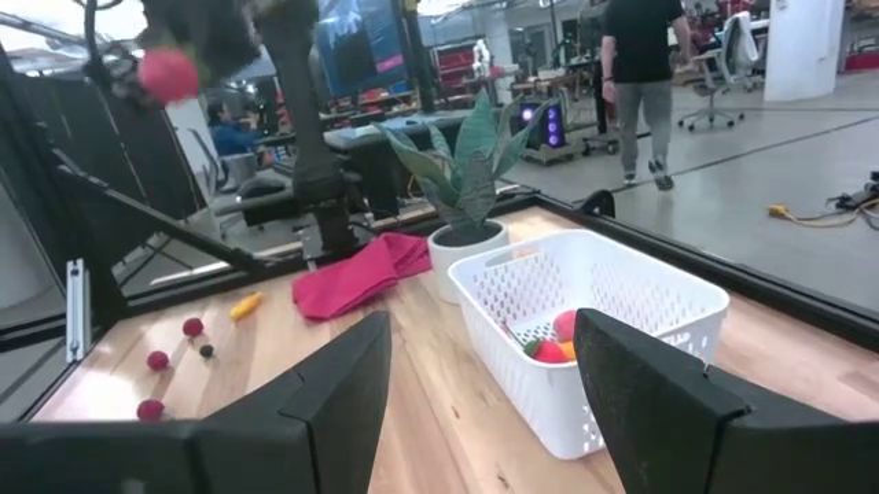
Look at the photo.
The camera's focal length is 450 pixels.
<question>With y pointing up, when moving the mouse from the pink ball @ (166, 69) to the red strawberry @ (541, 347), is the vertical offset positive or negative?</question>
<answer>Negative.</answer>
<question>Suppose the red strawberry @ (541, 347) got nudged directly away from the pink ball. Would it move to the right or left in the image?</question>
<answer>Right.</answer>
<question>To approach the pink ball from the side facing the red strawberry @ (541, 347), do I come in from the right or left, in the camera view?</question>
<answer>Right.</answer>
